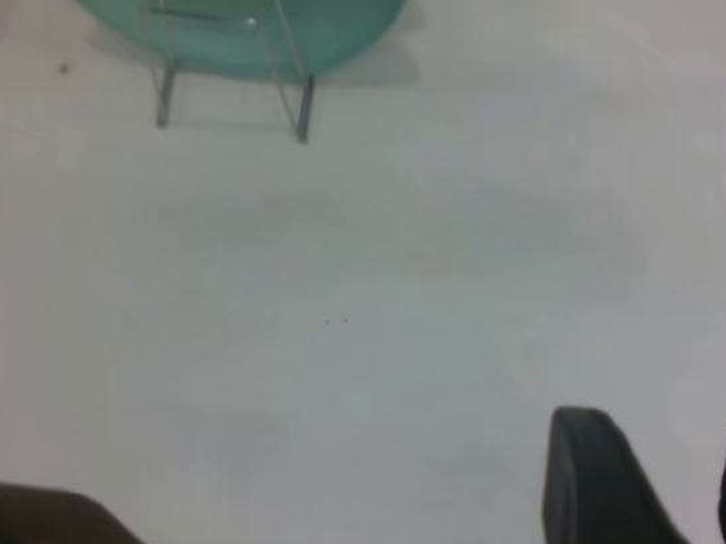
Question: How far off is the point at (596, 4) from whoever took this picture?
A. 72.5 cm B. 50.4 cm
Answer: B

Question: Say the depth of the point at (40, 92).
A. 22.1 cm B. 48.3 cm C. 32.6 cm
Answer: B

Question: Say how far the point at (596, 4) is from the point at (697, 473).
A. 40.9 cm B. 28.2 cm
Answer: B

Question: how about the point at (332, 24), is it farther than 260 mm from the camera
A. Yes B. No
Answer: A

